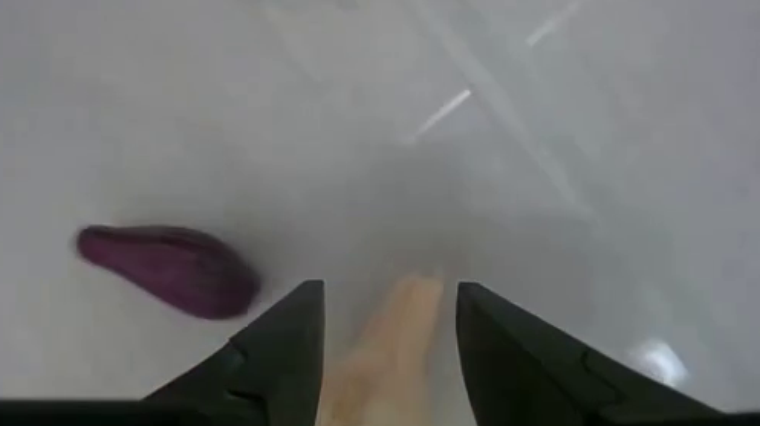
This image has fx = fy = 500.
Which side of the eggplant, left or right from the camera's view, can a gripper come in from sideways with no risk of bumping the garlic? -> left
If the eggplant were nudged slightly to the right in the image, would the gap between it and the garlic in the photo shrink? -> yes
